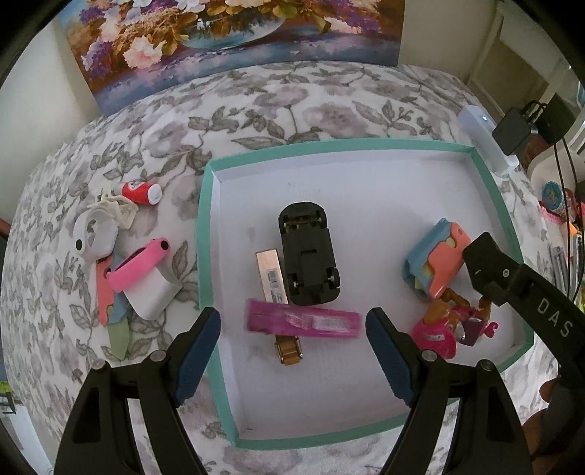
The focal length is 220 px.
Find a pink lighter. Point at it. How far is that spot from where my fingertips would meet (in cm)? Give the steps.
Where the fingertips would meet: pixel (291, 309), depth: about 13.1 cm
Pink lighter: pixel (265, 317), depth: about 13.5 cm
Forward = object depth - fingertip depth = 13.5 - 13.1 = 0.4 cm
Right of the fingertips: about -1.6 cm
Down from the fingertips: about 0.6 cm
Straight-line distance = sqrt(forward^2 + right^2 + down^2) = sqrt(0.4^2 + (-1.6)^2 + 0.6^2) = 1.8 cm
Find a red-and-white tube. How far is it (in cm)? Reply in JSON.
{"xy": [141, 192], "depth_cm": 18.9}
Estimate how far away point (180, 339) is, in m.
0.079
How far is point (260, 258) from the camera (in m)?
0.158
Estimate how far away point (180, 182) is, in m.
0.211
